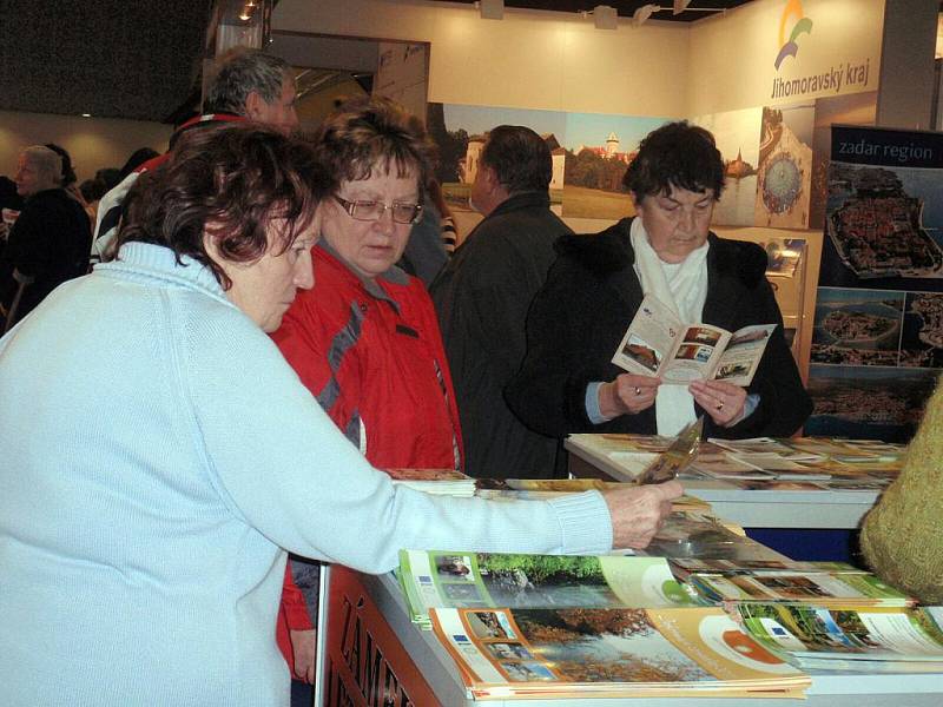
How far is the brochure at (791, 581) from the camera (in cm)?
170.1
